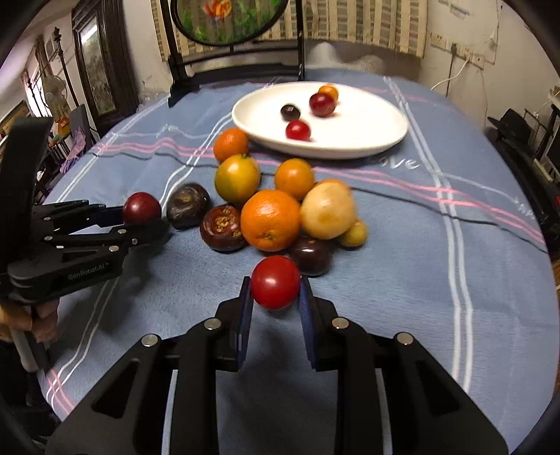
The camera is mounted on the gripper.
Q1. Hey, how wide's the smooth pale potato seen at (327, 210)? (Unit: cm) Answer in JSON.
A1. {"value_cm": 3.7}

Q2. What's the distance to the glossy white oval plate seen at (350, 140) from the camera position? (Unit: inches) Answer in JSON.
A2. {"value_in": 10.0}

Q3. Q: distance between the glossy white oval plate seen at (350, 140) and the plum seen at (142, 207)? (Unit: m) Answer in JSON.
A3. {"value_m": 0.252}

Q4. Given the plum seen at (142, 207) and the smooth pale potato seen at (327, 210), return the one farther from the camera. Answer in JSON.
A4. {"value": "plum"}

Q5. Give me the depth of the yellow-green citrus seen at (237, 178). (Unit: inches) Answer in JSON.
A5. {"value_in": 6.5}

